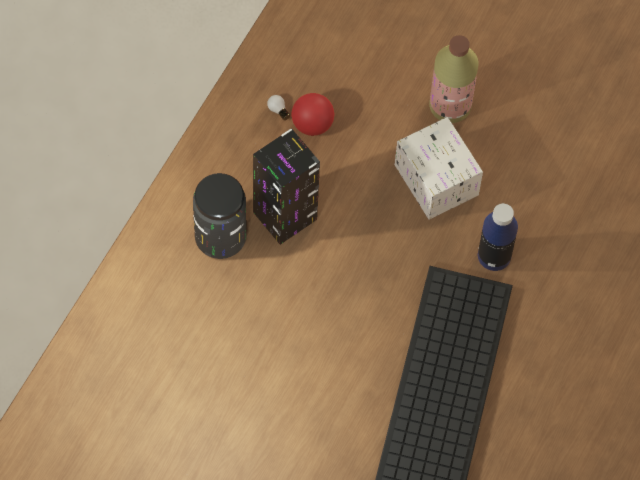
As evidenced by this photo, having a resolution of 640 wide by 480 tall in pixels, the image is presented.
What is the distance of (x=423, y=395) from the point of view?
3.627 m

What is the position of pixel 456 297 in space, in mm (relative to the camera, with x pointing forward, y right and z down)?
(3696, 206, 87)

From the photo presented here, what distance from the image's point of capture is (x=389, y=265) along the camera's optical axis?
373.5 cm

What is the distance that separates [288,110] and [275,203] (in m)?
0.257

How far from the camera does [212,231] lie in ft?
11.948

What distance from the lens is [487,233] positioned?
3643mm

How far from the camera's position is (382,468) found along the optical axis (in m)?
3.580

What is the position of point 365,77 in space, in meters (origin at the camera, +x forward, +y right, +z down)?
(3.874, 0.072, -0.257)

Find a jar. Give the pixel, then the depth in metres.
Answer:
(219,216), 3.602 metres

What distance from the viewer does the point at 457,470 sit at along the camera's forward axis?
3.578 metres

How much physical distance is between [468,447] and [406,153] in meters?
0.464

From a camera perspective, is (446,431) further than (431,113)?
No

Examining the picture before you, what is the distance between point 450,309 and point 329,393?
0.741 feet

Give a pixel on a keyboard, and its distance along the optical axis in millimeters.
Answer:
(445,378), 3643 millimeters

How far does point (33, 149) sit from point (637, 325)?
1.313 metres

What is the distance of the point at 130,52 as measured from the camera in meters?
4.583

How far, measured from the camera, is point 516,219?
3.773 metres
